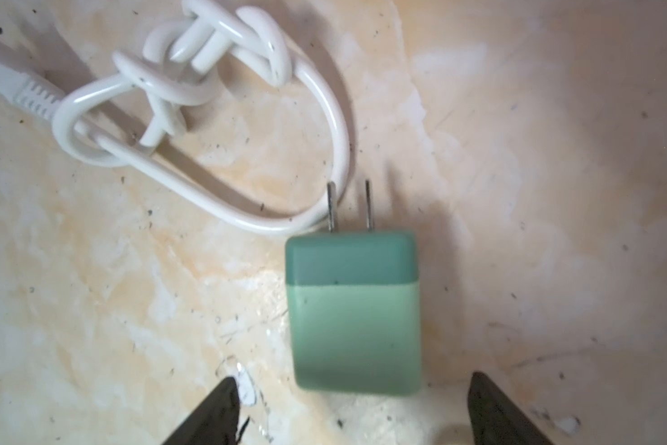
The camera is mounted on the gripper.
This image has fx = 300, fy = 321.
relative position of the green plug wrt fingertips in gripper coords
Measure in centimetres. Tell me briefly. About 0.2 centimeters right, 3.4 centimeters up and 1.3 centimeters forward.
